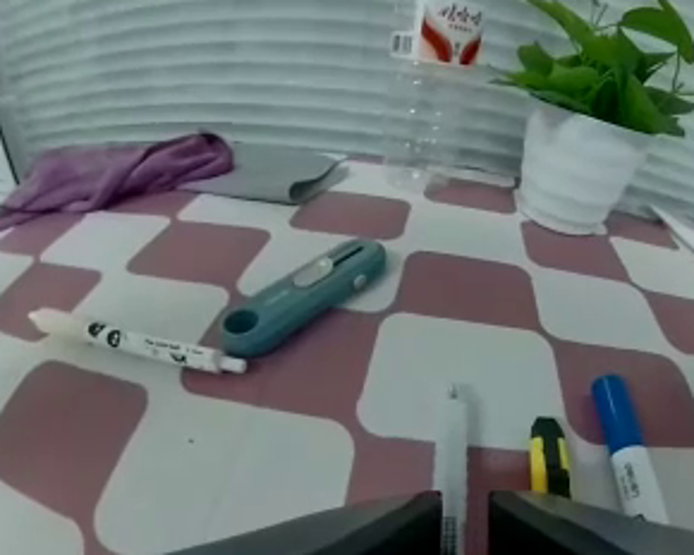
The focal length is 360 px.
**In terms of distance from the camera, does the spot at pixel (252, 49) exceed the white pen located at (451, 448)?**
Yes.

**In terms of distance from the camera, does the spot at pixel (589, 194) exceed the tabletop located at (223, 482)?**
Yes.

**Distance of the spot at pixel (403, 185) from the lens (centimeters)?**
About 32.0 centimeters.

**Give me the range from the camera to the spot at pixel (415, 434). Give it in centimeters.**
About 13.7 centimeters.

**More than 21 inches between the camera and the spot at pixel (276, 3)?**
No.

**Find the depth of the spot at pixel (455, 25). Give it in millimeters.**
About 231 millimeters.

